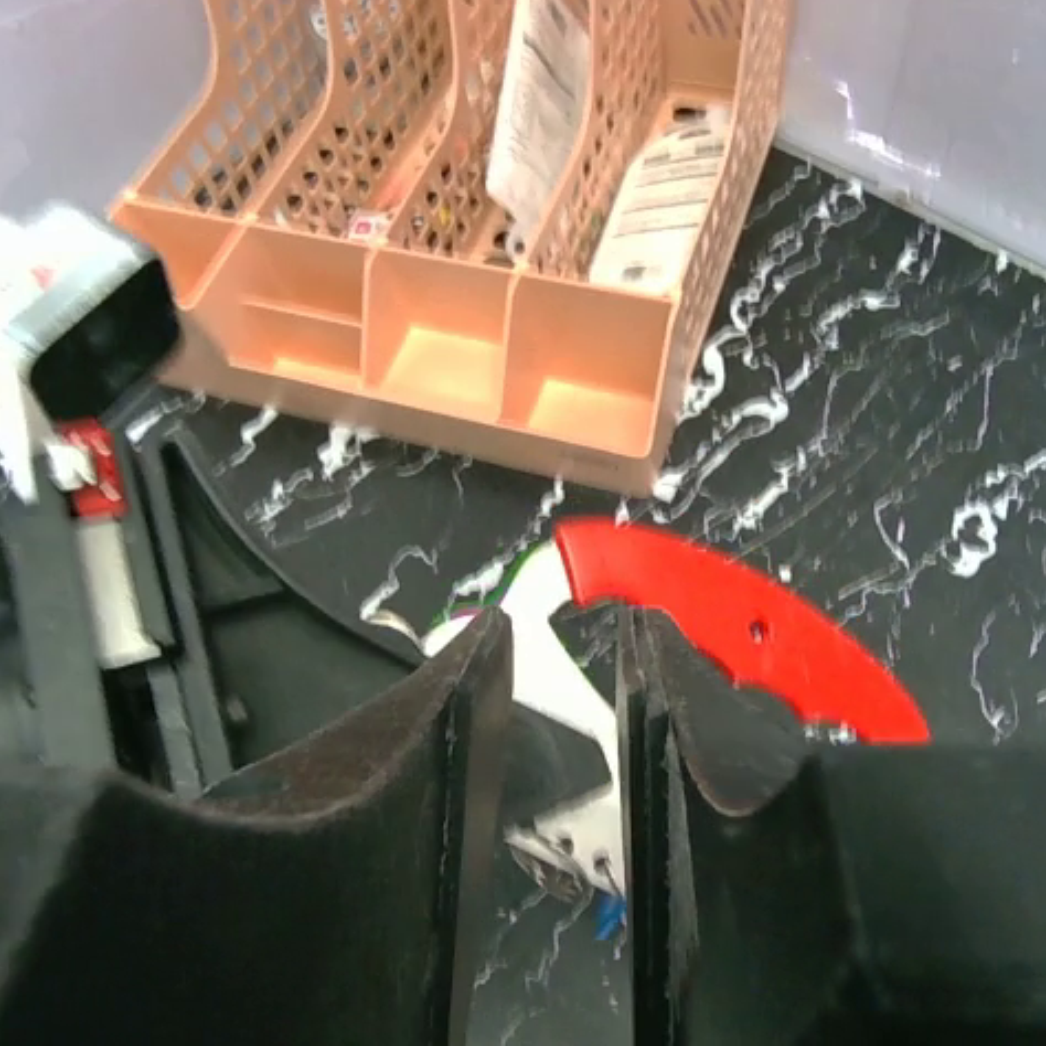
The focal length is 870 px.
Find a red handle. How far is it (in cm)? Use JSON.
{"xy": [764, 632], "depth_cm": 22.7}
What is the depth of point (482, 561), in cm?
45.8
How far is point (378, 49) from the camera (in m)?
0.55
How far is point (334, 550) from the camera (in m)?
0.47
